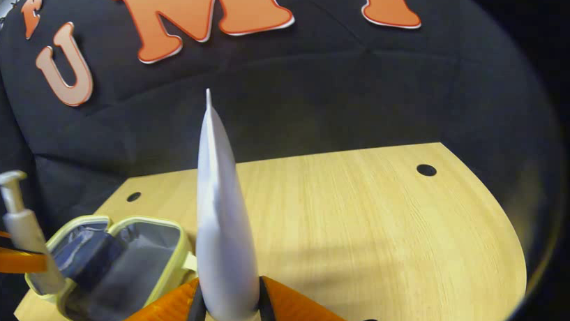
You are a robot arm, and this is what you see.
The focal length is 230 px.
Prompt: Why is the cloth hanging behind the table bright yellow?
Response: It isn't yellow; it's black.

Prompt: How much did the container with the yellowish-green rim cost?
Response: The photo can't show what the container cost.

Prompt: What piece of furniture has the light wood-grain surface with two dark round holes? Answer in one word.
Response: Table

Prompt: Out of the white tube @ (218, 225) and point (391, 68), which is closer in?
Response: the white tube @ (218, 225)

